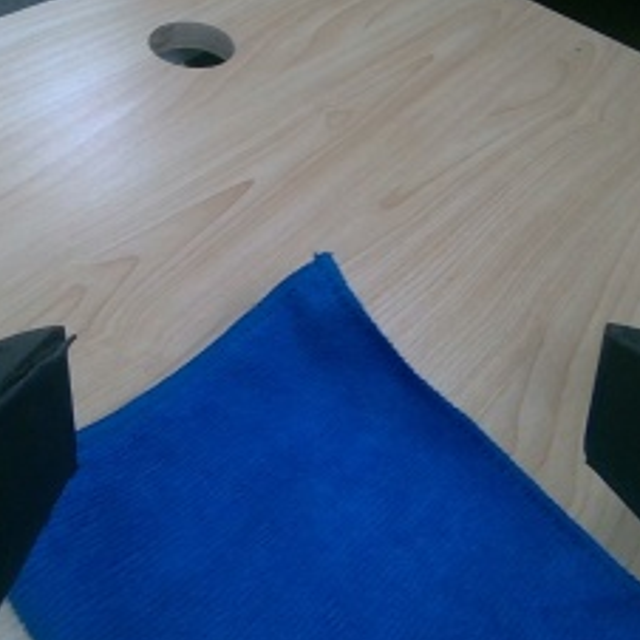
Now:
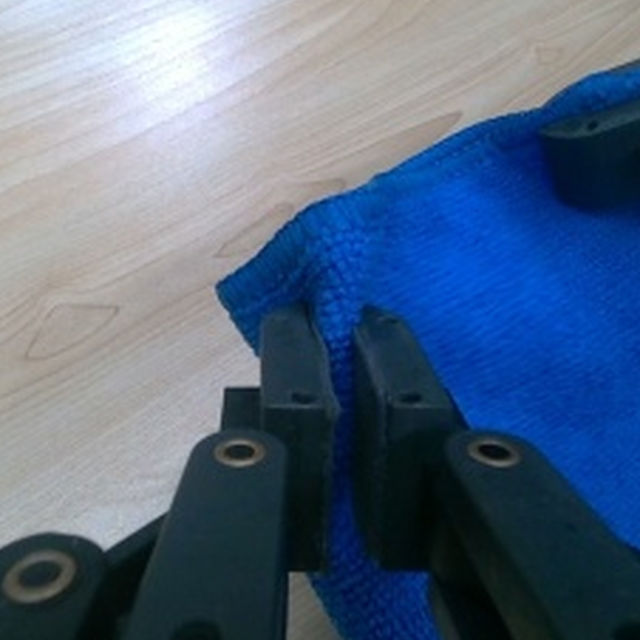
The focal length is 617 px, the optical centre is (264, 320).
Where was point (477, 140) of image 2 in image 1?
moved
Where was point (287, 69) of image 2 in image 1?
[89, 154]
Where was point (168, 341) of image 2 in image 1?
out of view
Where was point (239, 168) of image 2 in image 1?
[35, 256]
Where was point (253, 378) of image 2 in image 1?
hidden
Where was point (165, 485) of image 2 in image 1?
out of view
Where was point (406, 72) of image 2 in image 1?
[203, 146]
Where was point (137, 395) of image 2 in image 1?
out of view
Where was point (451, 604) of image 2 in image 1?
on the gripper
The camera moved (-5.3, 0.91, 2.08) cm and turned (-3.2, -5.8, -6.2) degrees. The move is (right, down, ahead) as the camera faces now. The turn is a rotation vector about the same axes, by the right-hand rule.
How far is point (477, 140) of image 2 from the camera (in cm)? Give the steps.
Same point in image 1: it moved, so can't triangulate
Estimated depth ~ 14.3 cm
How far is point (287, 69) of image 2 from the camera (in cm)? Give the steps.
Same point in image 1: (89, 154)
Lens distortion: small
Corrected for the turn = (89, 154) rotated by (3.2, 5.8, 6.2) degrees = (173, 106)
Parallax in x = 173 - 287 = -114 px
Pixels from centre = 173 - 264 = -91 px
Depth = (focal length * move right - pixels from centre * move ahead) / parallax = (617 * (-5.3) - (-91) * 2.08) / (-114) = (-3270.1 - (-189.28)) / (-114) = -3080.82 / (-114) = 27.0 cm
